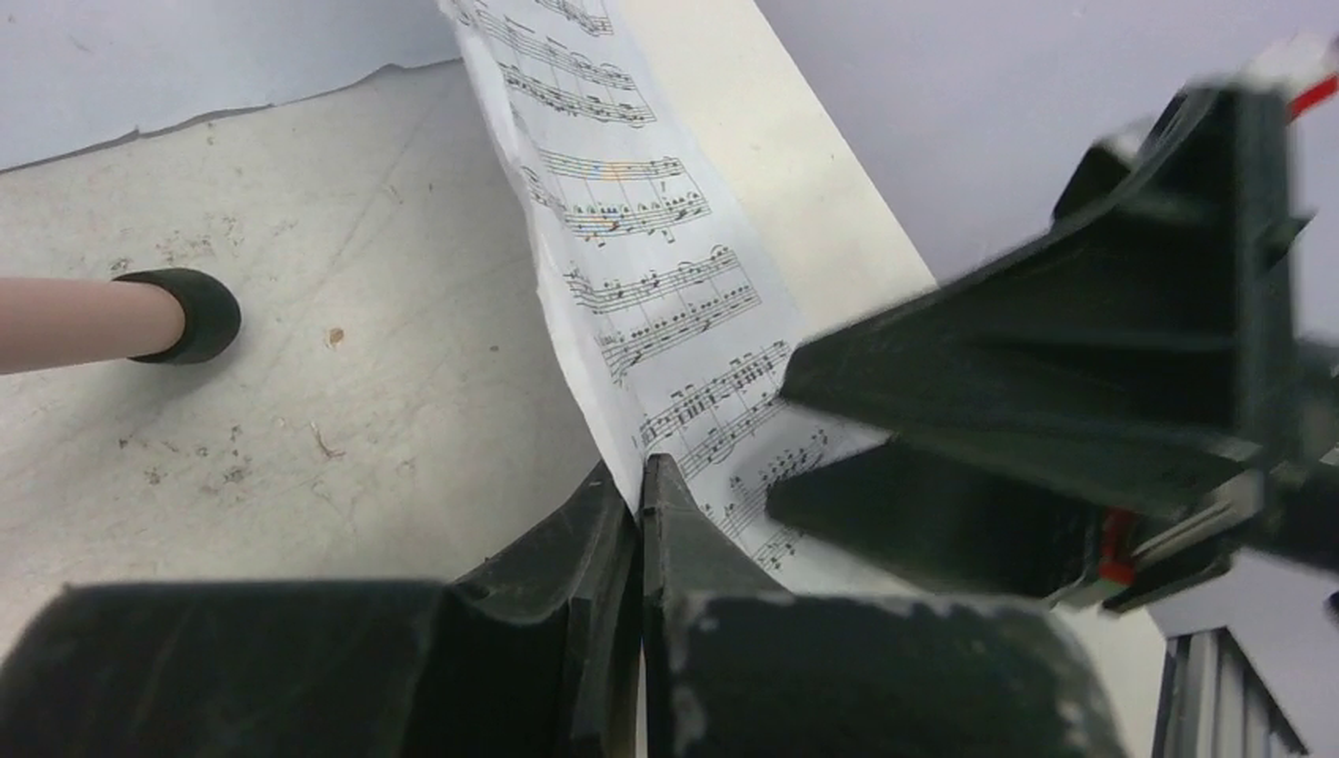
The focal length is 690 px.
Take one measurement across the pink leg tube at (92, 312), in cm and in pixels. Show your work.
Real size: about 1.3 cm
Opposite edges: (92, 281), (92, 360)
Size in the image = 360 - 281 = 79 px
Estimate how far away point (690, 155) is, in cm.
28.5
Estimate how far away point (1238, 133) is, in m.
0.145
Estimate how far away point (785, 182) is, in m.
0.327
